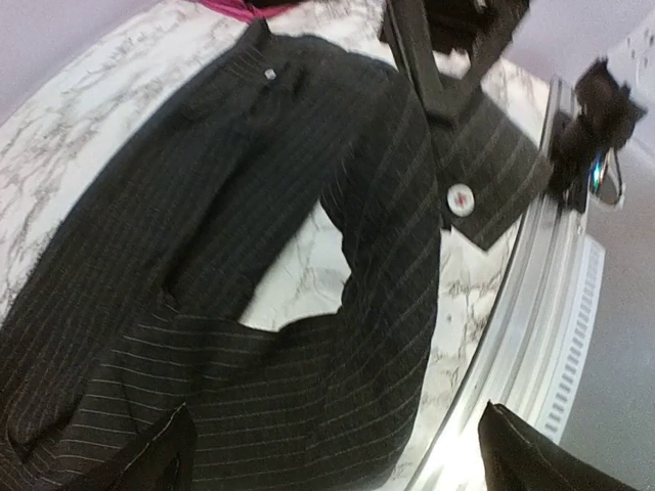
How far forward until the jaws are level with the fabric at (148, 291)?
about 15cm
How far is the fabric at (148, 291) displaced sideways from the gripper fingers?
left by 15cm
